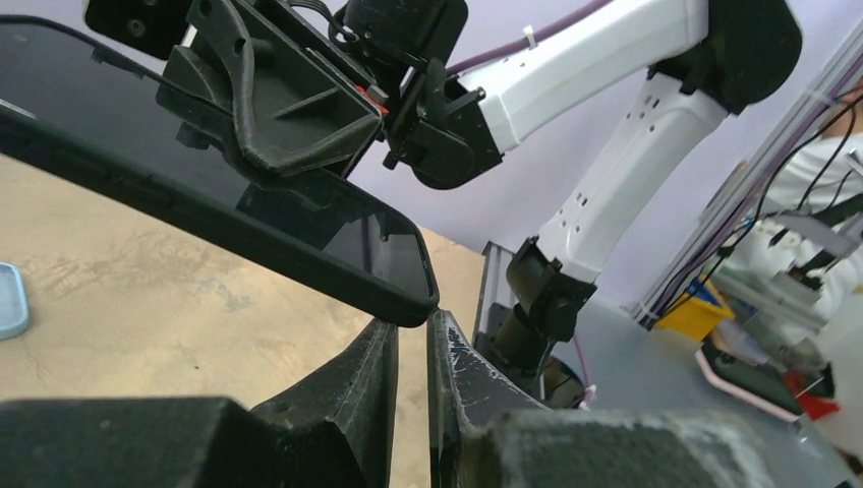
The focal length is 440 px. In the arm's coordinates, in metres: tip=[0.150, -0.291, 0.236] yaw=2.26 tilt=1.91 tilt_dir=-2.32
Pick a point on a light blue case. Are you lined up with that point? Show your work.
Light blue case: at (13, 299)
Where the gripper would land, going straight down: (415, 322)
Offset right in the picture ≈ -0.259 m
Offset up in the picture ≈ 0.159 m
Picture right, in the arm's axes = (cos(yaw), sin(yaw)) = (cos(2.26), sin(2.26)) = (-0.636, 0.772)
Picture up, in the arm's axes = (-sin(yaw), cos(yaw)) = (-0.772, -0.636)
Move = offset right × picture right + offset up × picture up = -0.259 × (-0.636, 0.772) + 0.159 × (-0.772, -0.636) = (0.042, -0.301) m
New position = tip + move = (0.150, -0.291) + (0.042, -0.301) = (0.192, -0.592) m
Length of the move = √(0.042² + (-0.301)²) = 0.304 m
Lined up (within 0.02 m)? 0.304 ≥ 0.02, so no
